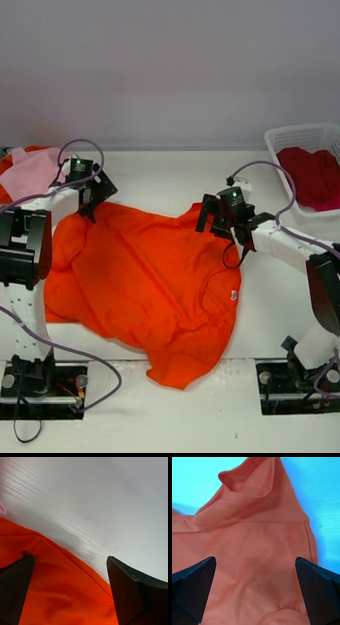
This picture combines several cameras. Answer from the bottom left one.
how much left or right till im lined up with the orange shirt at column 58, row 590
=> 1.4 cm left.
